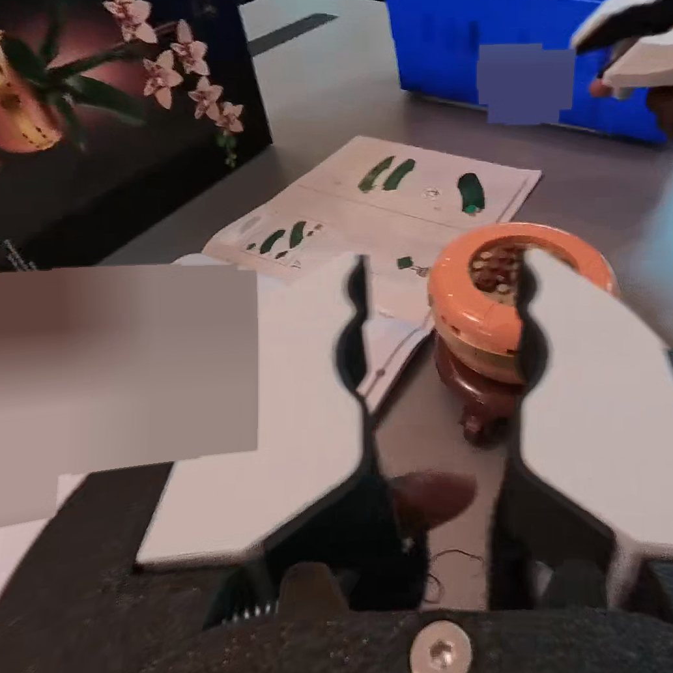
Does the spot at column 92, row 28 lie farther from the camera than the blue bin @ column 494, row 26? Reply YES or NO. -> NO
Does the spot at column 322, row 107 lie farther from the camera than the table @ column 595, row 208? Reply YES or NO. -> YES
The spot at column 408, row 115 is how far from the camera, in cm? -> 49.3 cm
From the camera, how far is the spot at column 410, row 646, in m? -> 0.053 m
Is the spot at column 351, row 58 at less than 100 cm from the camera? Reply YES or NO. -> YES
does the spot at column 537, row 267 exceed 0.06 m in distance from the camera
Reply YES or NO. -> YES
